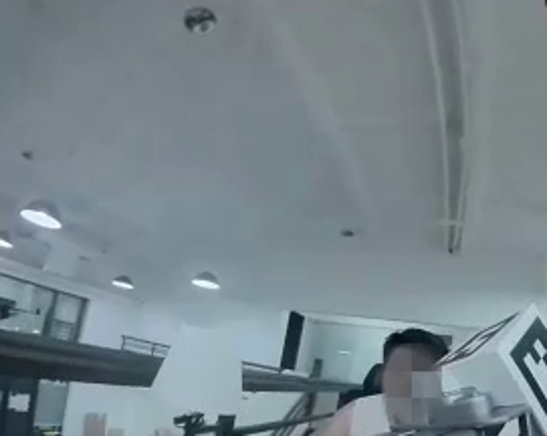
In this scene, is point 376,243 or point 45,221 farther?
point 376,243

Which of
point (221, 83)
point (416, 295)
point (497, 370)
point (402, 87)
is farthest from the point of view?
point (416, 295)

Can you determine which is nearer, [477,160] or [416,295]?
[477,160]

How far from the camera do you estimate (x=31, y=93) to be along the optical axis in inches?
118.69

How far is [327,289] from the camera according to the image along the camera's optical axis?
17.382 ft

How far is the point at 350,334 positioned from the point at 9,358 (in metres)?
5.874

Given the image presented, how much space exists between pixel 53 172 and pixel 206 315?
4169 millimetres

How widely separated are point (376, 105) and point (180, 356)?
285.1 centimetres

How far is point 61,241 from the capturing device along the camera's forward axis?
5.509 metres

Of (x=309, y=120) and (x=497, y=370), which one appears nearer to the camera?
(x=497, y=370)

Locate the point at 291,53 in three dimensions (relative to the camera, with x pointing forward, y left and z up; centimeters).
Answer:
(257.1, -14.2, 137.6)

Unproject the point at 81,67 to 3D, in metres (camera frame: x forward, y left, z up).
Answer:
(2.807, 1.827, 1.594)

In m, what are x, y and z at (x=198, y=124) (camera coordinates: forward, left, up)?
(3.433, 0.800, 1.048)

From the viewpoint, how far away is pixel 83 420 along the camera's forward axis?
5.109 meters

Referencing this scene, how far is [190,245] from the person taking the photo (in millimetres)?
5851

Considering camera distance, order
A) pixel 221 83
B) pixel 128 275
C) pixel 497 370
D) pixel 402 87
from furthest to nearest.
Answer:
pixel 128 275 > pixel 221 83 > pixel 402 87 > pixel 497 370

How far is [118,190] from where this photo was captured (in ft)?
15.405

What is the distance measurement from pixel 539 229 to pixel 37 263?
335.98 inches

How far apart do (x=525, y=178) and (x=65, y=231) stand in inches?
285.93

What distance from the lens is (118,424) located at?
207.43 inches

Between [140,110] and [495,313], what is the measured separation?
543.0cm

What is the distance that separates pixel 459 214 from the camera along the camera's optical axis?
139.88 inches

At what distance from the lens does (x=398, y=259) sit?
492.3 centimetres
